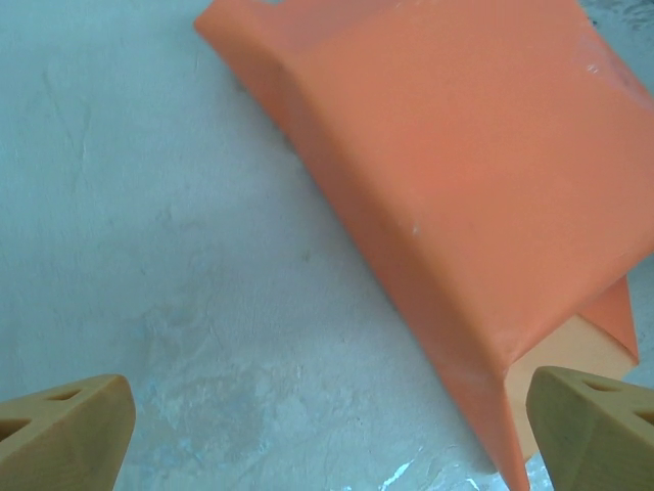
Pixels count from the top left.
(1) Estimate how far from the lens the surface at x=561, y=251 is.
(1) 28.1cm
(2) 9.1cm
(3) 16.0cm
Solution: (3) 16.0cm
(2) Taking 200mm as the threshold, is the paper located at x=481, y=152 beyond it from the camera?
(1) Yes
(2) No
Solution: (2) No
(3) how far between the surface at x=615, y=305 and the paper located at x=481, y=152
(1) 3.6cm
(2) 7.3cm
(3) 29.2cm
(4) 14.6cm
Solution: (4) 14.6cm
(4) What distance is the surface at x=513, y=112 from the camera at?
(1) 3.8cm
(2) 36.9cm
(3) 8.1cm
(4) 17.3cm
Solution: (4) 17.3cm
